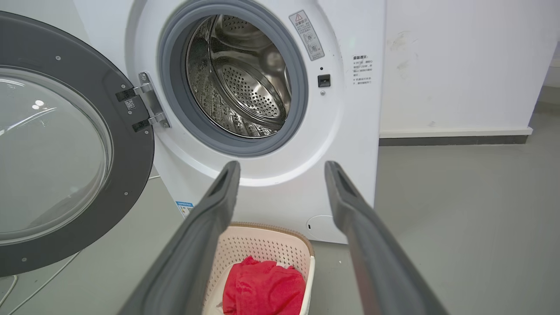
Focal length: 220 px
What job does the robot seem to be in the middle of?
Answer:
Doing the laundry
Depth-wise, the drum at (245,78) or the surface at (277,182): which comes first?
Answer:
the surface at (277,182)
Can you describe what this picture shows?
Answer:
A gripper's two grey fingers reach toward an open white front-loading washing machine, with a light-coloured basket holding red fabric on the floor in front of it.
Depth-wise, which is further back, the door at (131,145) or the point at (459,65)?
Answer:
the point at (459,65)
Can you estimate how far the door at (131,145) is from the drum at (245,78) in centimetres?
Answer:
47.4cm
